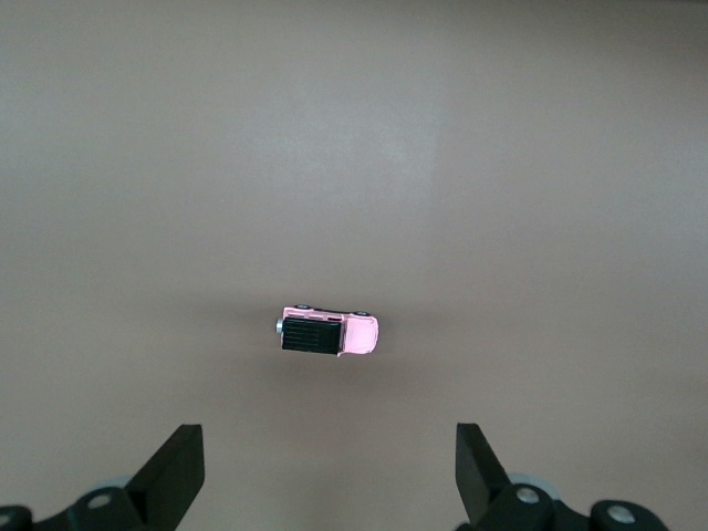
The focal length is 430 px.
Input: Distance, the surface at (507, 74) to the surface at (500, 496) in metres?
Output: 0.562 m
Input: How far would I have to move to get from the surface at (47, 253) to the surface at (299, 103) in a straight line in metres?
Output: 0.383 m
Input: In three-dimensional space, how far apart are the surface at (235, 43) and the surface at (157, 19) in metres?
Output: 0.098 m
Input: For this image, determine the depth of the surface at (235, 43). Measure in metres.
Output: 0.532 m
